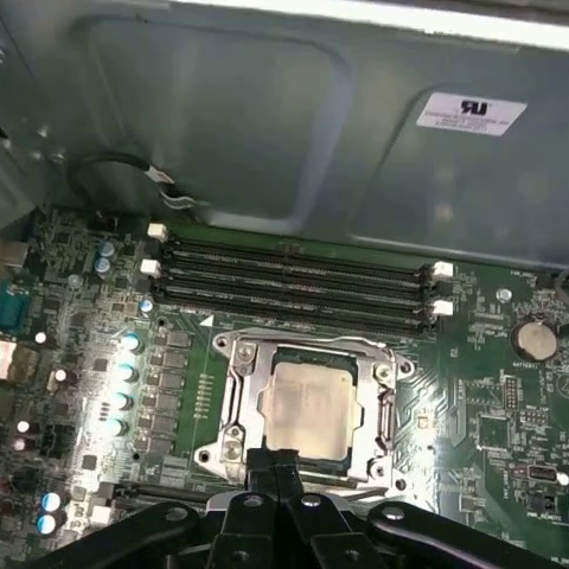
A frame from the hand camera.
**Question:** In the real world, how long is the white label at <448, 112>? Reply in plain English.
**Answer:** close to 0.030 m

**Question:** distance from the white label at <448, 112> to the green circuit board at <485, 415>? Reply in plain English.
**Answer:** The distance is about 0.154 m.

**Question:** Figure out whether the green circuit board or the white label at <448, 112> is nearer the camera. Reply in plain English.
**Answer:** The white label sits closer.

